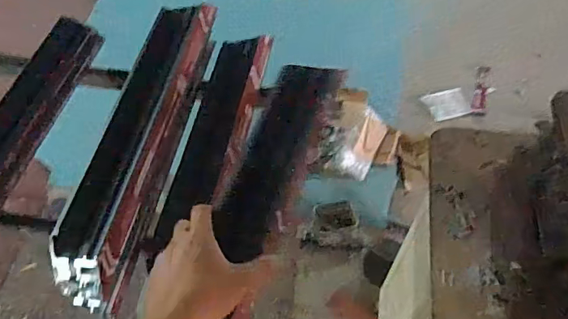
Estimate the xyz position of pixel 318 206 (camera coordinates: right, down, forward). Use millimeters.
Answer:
(122, 164, 1669)

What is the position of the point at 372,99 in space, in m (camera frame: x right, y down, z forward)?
(0.457, -0.314, 2.463)

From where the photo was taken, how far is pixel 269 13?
8.379 ft

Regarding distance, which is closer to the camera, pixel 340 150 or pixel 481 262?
pixel 481 262

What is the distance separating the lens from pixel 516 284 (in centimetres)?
68.6

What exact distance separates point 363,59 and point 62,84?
74.81 inches

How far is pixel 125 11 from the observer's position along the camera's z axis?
2427 mm

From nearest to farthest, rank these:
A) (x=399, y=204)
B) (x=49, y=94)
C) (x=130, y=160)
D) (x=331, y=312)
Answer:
1. (x=130, y=160)
2. (x=49, y=94)
3. (x=331, y=312)
4. (x=399, y=204)

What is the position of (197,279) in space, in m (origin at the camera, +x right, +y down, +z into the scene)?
(-0.081, 0.113, 0.441)

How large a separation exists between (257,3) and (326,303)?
5.496ft

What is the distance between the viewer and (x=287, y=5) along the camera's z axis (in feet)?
8.30

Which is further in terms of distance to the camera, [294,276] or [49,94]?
[294,276]

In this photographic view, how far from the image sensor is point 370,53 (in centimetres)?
252.7

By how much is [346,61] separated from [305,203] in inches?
47.53

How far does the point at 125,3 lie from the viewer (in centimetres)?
242.9

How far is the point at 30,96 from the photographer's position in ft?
2.55

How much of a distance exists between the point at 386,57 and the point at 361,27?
0.26m

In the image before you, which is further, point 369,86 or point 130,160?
point 369,86

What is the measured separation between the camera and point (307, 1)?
8.334ft

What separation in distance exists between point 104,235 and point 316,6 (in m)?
2.25

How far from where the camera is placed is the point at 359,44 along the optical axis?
255.1 cm

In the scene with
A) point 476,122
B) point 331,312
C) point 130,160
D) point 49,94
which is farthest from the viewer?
point 476,122
